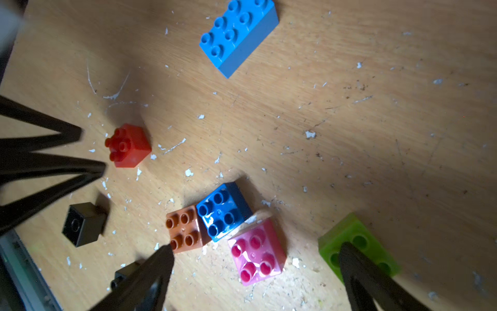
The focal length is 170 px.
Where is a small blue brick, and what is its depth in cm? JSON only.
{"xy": [223, 211], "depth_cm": 13.4}
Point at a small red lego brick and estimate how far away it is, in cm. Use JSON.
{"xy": [128, 145], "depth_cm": 17.2}
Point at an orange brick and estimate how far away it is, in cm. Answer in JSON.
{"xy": [184, 229], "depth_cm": 14.4}
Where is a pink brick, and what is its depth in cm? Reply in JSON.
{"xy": [256, 251], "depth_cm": 12.2}
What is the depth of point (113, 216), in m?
0.201
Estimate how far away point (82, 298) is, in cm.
20.9
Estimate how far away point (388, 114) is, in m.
0.118
